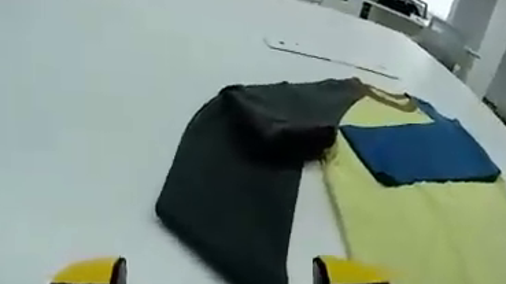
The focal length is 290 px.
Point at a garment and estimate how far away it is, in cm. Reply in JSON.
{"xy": [228, 196], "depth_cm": 20.6}
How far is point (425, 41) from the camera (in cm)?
220.7
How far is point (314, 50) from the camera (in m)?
0.517
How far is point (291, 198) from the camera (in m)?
0.216
